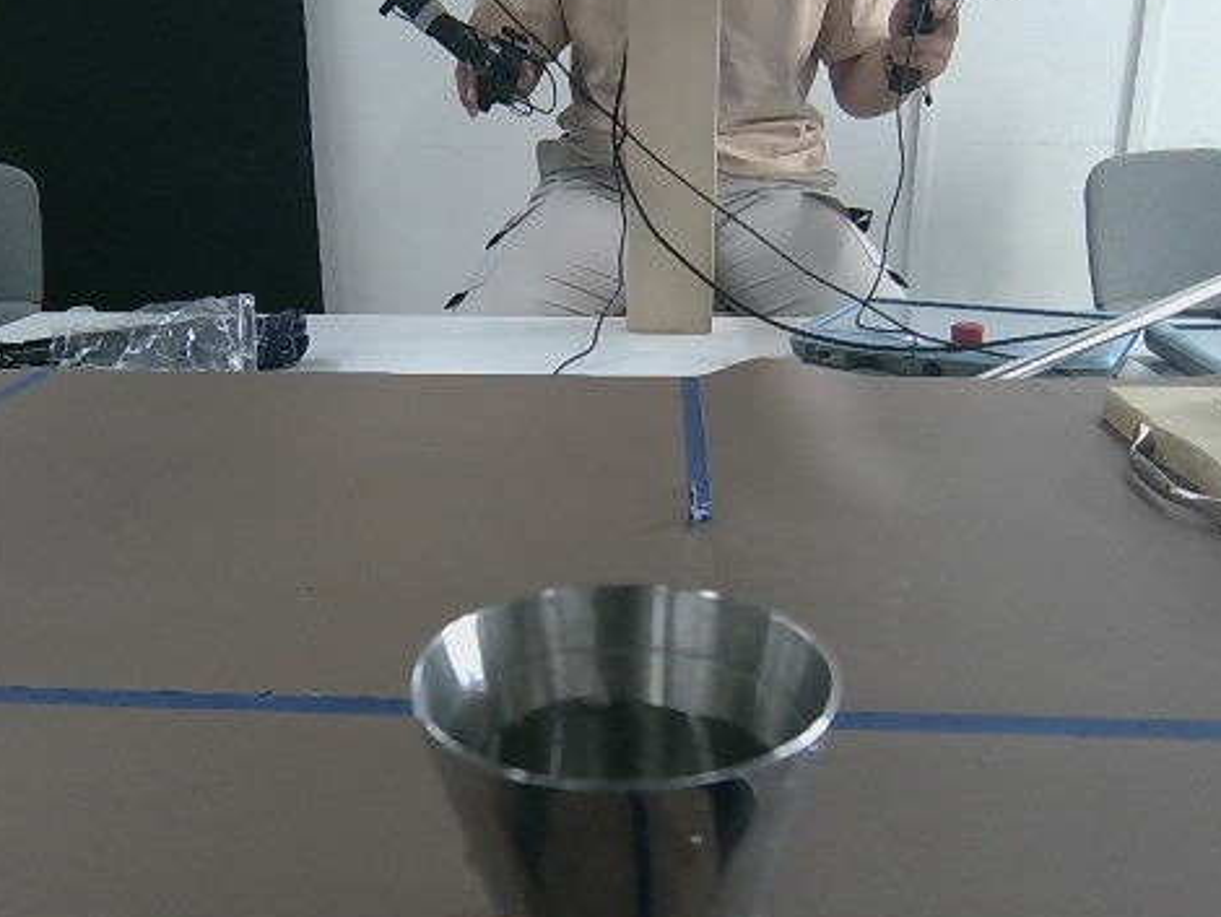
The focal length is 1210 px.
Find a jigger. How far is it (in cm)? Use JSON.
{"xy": [627, 736], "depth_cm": 15.2}
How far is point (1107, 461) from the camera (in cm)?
57.0
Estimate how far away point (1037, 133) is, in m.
2.49
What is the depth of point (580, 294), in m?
1.56
